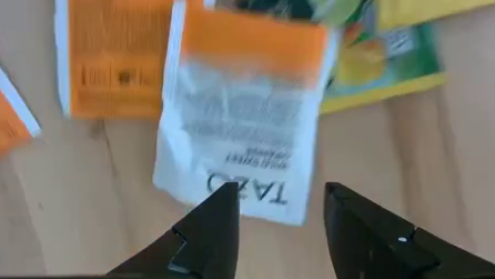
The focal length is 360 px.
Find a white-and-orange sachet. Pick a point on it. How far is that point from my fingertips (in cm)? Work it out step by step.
Where the fingertips would meet: at (289, 203), depth ≈ 10.9 cm
White-and-orange sachet: at (240, 112), depth ≈ 14.1 cm
Ahead = object depth - fingertip depth = 14.1 - 10.9 = 3.2 cm
Right of the fingertips ≈ -1.6 cm
Down from the fingertips ≈ -3.0 cm
Total distance = √(ahead² + right² + down²) = √(3.2² + (-1.6)² + (-3.0)²) = 4.7 cm
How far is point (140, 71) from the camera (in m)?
0.148
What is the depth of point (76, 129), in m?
0.154
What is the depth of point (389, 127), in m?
0.150
